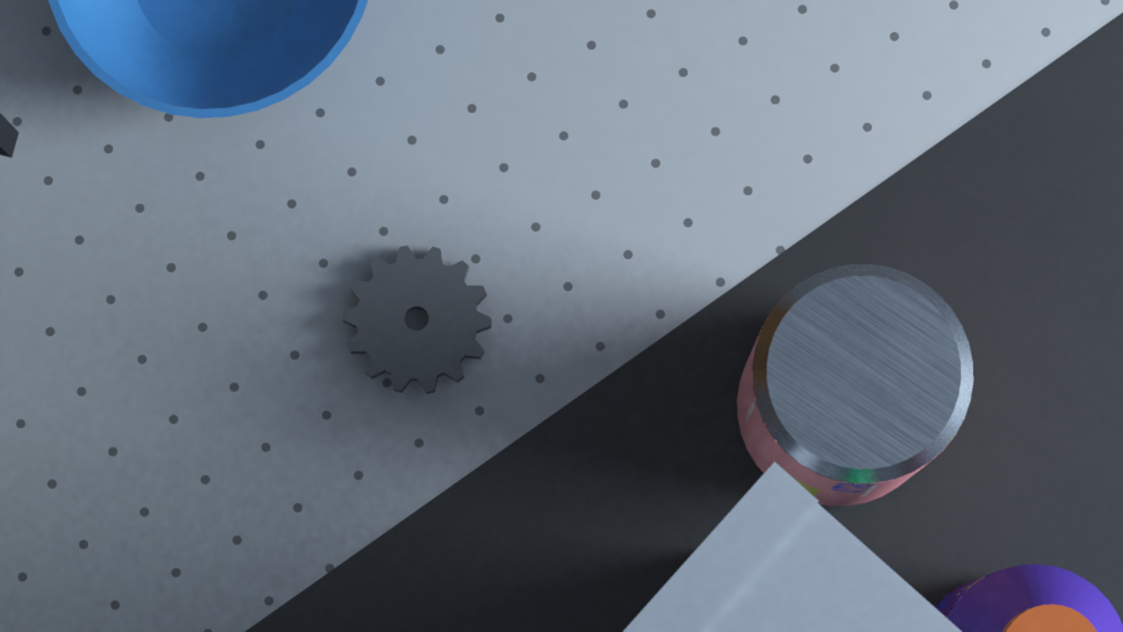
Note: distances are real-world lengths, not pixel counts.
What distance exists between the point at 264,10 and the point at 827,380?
25.4cm

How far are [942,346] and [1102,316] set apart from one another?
0.140 m

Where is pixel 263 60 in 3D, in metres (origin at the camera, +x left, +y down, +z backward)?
(0.099, -0.085, -1.231)

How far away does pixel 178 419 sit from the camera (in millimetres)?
1226

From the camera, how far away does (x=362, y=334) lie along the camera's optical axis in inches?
48.02

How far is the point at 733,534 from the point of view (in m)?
0.820

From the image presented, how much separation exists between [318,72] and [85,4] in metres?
0.084

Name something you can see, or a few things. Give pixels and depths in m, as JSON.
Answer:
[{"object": "can", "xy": [855, 382], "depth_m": 1.103}]

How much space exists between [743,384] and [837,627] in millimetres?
353

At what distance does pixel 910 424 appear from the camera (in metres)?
1.101

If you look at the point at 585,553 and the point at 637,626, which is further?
the point at 585,553

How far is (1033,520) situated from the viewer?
4.002 ft

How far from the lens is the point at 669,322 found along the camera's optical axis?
1228 millimetres

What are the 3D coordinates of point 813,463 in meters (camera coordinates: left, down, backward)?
(-0.075, 0.044, -1.102)

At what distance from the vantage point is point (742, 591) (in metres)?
0.819

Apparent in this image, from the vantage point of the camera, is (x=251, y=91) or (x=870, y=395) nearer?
(x=870, y=395)

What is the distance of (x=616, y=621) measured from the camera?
3.993 feet
